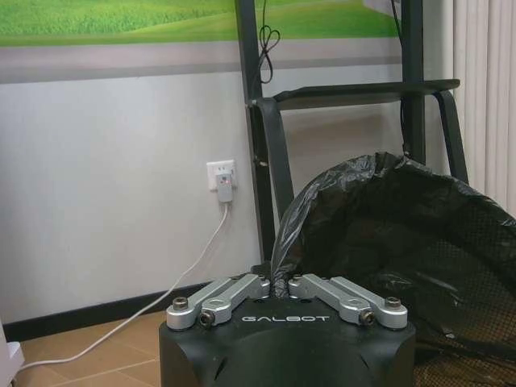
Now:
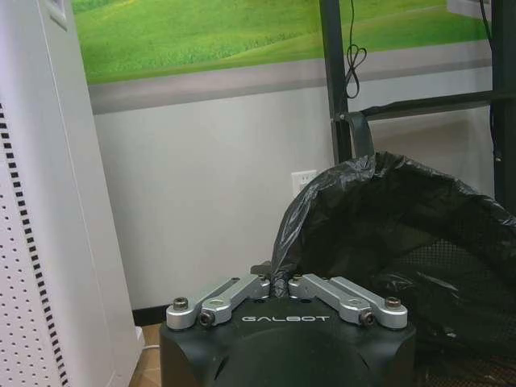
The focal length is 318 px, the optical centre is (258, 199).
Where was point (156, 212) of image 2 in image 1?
[48, 205]
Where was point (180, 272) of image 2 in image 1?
[80, 272]
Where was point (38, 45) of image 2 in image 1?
out of view
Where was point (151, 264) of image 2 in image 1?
[43, 266]
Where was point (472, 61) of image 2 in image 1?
[385, 57]
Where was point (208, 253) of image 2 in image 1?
[113, 250]
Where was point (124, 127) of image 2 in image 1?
[2, 104]
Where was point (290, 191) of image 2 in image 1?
[206, 183]
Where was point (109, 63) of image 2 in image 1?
out of view
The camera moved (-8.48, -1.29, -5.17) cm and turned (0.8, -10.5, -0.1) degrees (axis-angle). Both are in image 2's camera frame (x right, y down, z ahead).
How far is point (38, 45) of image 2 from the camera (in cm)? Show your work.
In image 1: out of view, so can't triangulate
Depth ≈ 51.2 cm
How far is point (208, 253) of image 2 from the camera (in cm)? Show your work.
In image 1: (113, 250)
Lens distortion: small
With the camera's turn undone = (113, 250) rotated by (-0.8, 10.5, 0.1) degrees = (178, 251)
Disparity in x = 178 − 208 = -30 px
Pixels from centre = 178 − 258 = -80 px
Depth = (focal length × move right − pixels from centre × move ahead) ÷ disparity = (318 × (-8.48) − (-80) × (-5.17)) ÷ (-30) = (-2696.64 − 413.6) ÷ (-30) = -3110.24 ÷ (-30) = 103.7 cm
